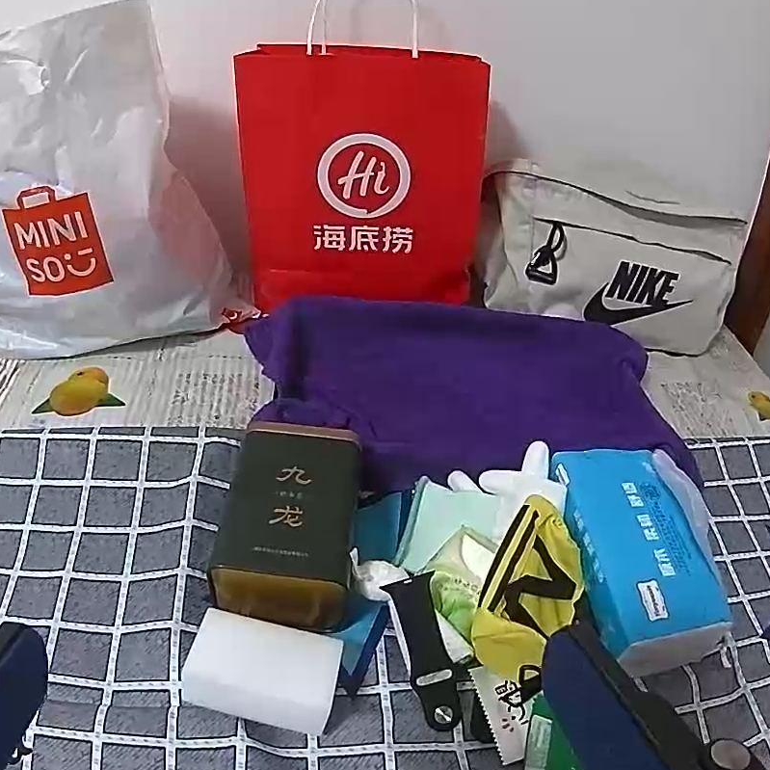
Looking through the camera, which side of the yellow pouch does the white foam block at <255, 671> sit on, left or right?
left
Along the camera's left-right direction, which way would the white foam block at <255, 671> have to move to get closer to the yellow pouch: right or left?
right
